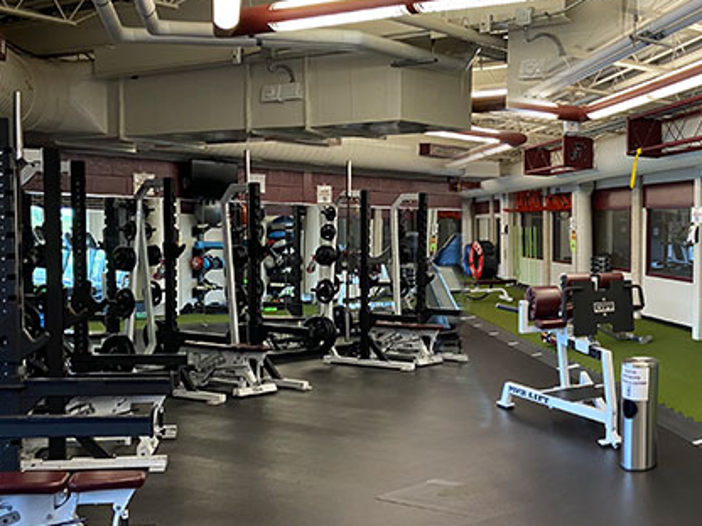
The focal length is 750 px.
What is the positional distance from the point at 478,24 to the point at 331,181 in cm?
768

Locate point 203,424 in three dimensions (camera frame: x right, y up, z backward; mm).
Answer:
(-1155, -1266, -5890)

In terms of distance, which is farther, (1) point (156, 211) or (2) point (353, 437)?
(1) point (156, 211)

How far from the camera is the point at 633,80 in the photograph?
6599mm

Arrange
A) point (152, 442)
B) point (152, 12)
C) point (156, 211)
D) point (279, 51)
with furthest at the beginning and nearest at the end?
point (156, 211) → point (279, 51) → point (152, 442) → point (152, 12)

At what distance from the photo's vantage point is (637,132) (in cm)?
849

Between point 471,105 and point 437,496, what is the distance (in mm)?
3666

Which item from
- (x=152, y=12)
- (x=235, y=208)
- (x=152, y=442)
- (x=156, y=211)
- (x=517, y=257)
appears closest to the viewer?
(x=152, y=12)

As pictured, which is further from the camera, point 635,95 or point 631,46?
point 635,95

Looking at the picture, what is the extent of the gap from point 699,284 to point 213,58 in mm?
6806

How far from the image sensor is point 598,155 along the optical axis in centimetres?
974

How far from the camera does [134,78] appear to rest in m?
6.79

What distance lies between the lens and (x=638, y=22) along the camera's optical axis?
4.58 m

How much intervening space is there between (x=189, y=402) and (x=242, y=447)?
5.14ft

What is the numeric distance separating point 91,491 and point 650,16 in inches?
162

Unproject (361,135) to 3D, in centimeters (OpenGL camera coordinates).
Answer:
(10, 115, -678)

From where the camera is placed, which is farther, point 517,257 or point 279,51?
point 517,257

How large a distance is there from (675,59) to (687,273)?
5324mm

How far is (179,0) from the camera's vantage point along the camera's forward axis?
575cm

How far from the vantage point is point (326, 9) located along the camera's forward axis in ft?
12.7

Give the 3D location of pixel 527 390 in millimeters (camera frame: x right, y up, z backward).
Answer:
(1434, -1034, -6015)

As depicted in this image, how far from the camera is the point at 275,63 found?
20.6ft

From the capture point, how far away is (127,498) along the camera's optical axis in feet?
10.4
